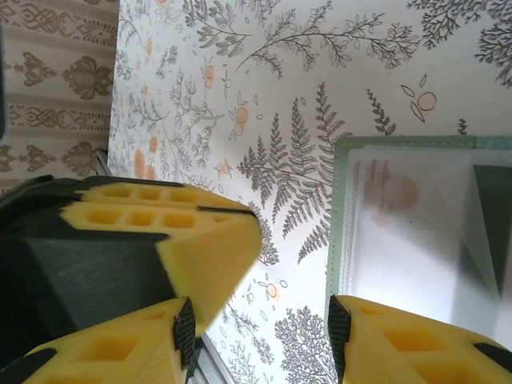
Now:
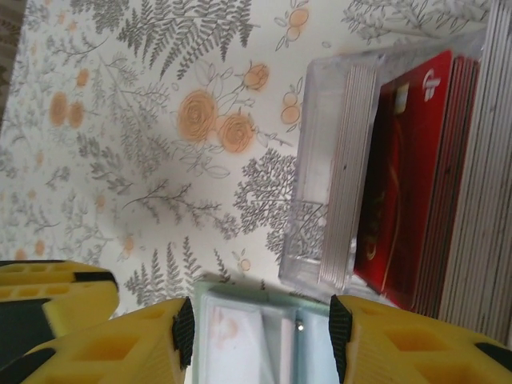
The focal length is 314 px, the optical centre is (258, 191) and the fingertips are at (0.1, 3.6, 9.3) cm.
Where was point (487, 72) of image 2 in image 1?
out of view
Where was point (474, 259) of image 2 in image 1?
out of view
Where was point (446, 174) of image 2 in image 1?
out of view
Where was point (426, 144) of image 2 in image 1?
out of view
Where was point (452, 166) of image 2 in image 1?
out of view
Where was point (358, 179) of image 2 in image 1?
out of view
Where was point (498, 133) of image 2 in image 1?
out of view
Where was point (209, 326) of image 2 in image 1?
[362, 191]
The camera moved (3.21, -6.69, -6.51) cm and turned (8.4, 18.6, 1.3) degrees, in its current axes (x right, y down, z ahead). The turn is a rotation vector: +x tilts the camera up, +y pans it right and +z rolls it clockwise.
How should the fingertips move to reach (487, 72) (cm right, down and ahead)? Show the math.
Match in image 1: out of view, so can't triangulate
Depth by eye ≈ 7.7 cm
Right of the camera = (x - centre x) · depth / focal length = (487 - 258) · 7.7 / 314 = 5.6 cm
Down from the camera = (y - centre y) · depth / focal length = (72 - 191) · 7.7 / 314 = -2.9 cm
From the fingertips = (right, down, depth) - fingertips = (5.6, -2.9, 7.7) - (0.1, 3.6, 9.3) = (5.5, -6.5, -1.6) cm
Between the fingers? no
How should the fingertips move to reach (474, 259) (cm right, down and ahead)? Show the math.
Match in image 1: out of view, so can't triangulate
Depth by eye ≈ 8.2 cm
Right of the camera = (x - centre x) · depth / focal length = (474 - 258) · 8.2 / 314 = 5.6 cm
Down from the camera = (y - centre y) · depth / focal length = (259 - 191) · 8.2 / 314 = 1.8 cm
From the fingertips = (right, down, depth) - fingertips = (5.6, 1.8, 8.2) - (0.1, 3.6, 9.3) = (5.5, -1.8, -1.1) cm
Between the fingers? no
